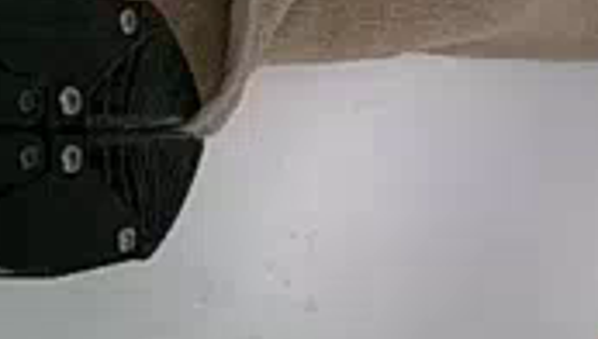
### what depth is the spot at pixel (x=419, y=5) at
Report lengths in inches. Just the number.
10.9

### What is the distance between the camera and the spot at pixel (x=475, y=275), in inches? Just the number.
16.3

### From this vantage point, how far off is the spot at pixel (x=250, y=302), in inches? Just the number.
14.2

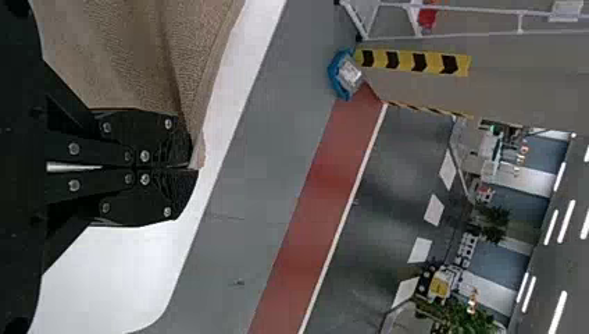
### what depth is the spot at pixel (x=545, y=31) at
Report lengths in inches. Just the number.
61.2

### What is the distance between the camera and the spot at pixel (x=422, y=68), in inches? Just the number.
78.5

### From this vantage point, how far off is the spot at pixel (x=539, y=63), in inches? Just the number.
63.7

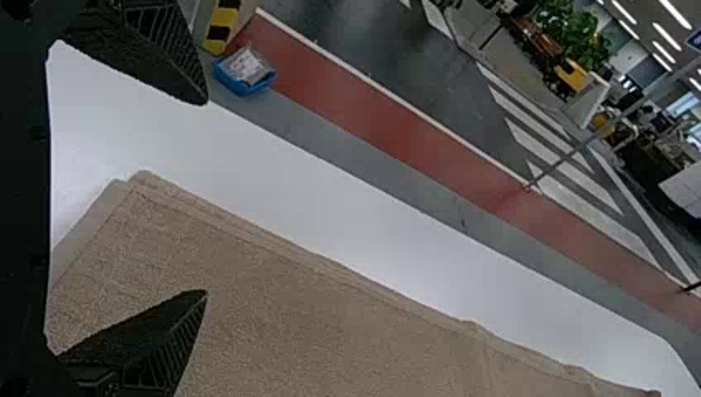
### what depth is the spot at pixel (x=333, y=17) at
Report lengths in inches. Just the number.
139.9

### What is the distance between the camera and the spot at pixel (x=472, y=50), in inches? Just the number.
249.0

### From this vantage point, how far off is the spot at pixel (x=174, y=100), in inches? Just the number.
16.3

